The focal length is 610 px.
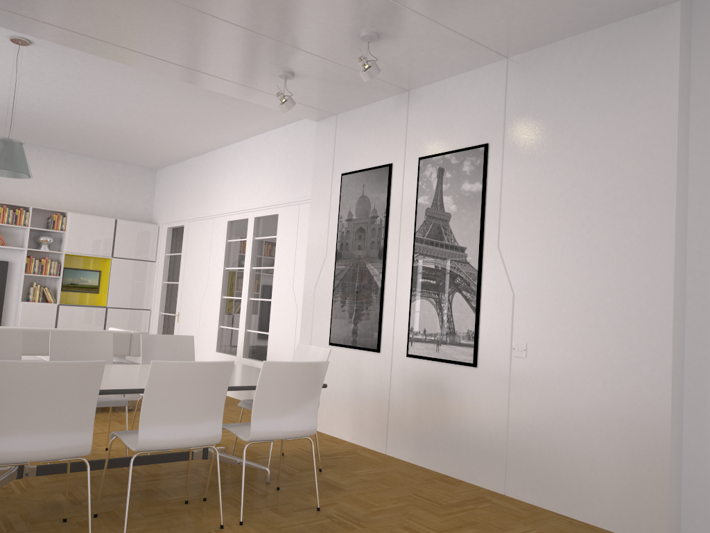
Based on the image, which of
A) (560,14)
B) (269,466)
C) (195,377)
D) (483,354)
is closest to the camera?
(195,377)

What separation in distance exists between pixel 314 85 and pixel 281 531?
3913mm

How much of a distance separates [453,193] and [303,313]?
2378mm

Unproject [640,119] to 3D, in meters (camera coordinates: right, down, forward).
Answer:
(1.84, -0.86, 3.97)

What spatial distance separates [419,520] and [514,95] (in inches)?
124

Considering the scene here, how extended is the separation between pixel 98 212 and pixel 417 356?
7.29 meters

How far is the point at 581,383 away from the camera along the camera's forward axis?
161 inches

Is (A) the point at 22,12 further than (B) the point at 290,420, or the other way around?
(A) the point at 22,12

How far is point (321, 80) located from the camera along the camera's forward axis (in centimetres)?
565

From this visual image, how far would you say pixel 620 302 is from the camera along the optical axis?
155 inches

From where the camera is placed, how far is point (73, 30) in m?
4.94

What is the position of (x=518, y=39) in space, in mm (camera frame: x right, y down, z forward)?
(1213, -1580, 4548)

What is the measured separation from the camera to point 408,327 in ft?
17.7

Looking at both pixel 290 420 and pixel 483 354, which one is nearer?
pixel 290 420

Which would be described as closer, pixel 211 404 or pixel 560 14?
pixel 211 404

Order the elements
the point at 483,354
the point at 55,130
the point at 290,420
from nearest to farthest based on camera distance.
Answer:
1. the point at 290,420
2. the point at 483,354
3. the point at 55,130

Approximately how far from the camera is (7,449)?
278 cm

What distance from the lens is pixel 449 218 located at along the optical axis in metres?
5.15

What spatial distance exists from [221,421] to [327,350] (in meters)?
1.54

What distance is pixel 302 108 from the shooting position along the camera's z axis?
21.3 feet

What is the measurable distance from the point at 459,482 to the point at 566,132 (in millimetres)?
2723

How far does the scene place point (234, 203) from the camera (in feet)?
28.2

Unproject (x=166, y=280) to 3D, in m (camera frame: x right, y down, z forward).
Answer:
(-3.18, 0.46, 10.38)
